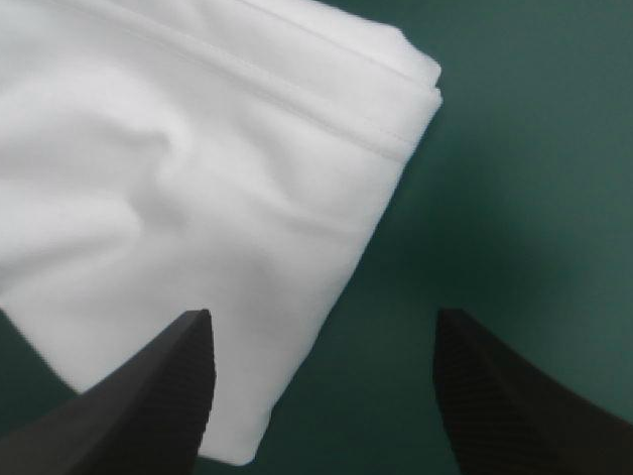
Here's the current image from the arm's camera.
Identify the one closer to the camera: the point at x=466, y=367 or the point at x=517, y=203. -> The point at x=466, y=367.
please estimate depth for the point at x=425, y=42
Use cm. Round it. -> Approx. 16 cm.
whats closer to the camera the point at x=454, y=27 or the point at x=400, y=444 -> The point at x=454, y=27.
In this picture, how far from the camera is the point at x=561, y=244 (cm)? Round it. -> Approx. 16 cm.
